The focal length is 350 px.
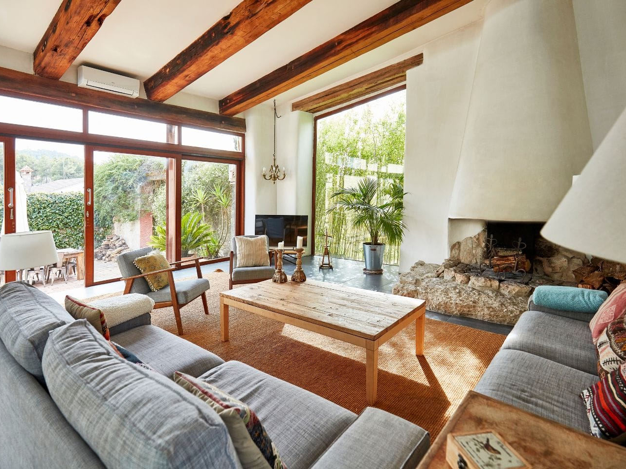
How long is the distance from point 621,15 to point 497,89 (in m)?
1.27

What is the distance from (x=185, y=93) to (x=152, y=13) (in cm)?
229

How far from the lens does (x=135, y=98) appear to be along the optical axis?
5040mm

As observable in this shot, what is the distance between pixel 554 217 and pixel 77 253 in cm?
547

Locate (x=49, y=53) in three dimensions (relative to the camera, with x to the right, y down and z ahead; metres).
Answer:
(-2.73, -1.88, 3.71)

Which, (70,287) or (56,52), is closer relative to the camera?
(56,52)

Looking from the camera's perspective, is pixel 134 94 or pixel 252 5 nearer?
pixel 252 5

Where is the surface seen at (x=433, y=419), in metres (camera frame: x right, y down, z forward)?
(0.68, 1.04, 1.95)

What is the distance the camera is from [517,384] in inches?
61.5

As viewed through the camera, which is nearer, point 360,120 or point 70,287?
point 70,287

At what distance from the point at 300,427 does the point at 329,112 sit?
248 inches

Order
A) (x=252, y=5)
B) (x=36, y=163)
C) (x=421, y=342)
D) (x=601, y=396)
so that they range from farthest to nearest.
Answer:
(x=36, y=163), (x=252, y=5), (x=421, y=342), (x=601, y=396)

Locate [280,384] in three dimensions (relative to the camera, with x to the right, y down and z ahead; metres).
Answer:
(-0.14, 0.67, 1.57)

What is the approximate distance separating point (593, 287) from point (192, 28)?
488 cm

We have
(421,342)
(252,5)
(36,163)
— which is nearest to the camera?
(421,342)

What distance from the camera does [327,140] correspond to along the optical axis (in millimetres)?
6869

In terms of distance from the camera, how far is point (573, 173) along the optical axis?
332 cm

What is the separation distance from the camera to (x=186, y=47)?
4199mm

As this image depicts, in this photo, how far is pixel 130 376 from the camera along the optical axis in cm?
88

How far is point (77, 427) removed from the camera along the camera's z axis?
0.86m

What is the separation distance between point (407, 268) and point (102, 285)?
4.35 meters

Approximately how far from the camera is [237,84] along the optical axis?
556 cm

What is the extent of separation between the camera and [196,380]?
1011 mm
